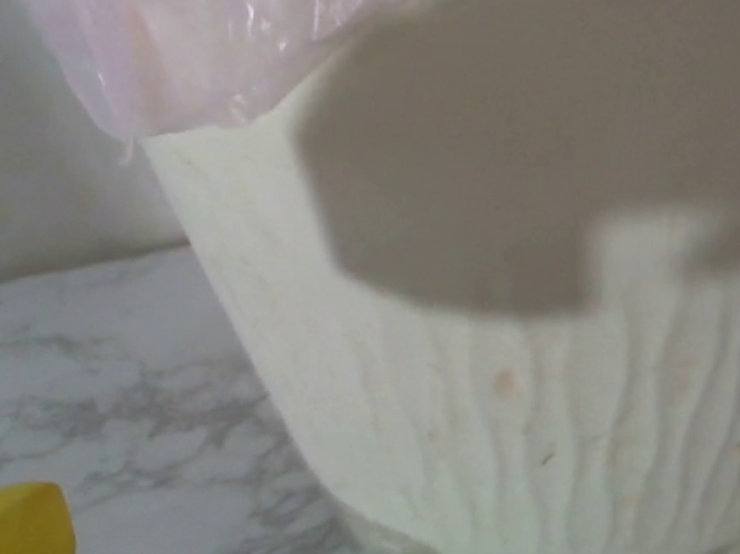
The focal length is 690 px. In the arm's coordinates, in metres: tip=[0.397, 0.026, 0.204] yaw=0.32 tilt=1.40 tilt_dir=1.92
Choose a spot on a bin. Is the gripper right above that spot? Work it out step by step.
Bin: pixel (546, 357)
Where the gripper would land: below the picture
Gap right in the picture ≈ 0.027 m
Gap up in the picture ≈ 0.062 m
Picture right, in the arm's axes = (cos(yaw), sin(yaw)) = (cos(0.32), sin(0.32)) = (0.949, 0.315)
Picture up, in the arm's axes = (-sin(yaw), cos(yaw)) = (-0.315, 0.949)
Move = gap right × picture right + gap up × picture up = 0.027 × (0.949, 0.315) + 0.062 × (-0.315, 0.949) = (0.006, 0.067) m
New position = tip + move = (0.397, 0.026) + (0.006, 0.067) = (0.403, 0.093) m
Length of the move = √(0.006² + 0.067²) = 0.067 m
Lined up (within 0.02 m)? 0.067 ≥ 0.02, so no
